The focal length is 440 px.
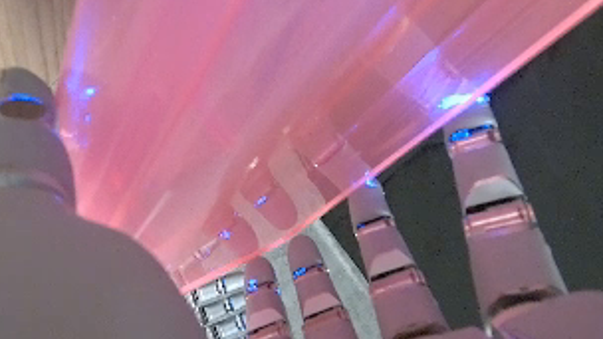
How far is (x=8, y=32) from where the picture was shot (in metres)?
0.230

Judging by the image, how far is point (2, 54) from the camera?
0.237 metres

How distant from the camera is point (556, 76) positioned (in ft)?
2.012

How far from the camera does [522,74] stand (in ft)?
2.096

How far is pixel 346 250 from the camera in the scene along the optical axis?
1.059 m

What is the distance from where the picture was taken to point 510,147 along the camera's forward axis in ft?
2.232

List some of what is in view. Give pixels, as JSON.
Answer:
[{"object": "translucent pink plastic pencil case", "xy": [381, 50]}]

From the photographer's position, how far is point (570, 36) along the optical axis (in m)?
0.590
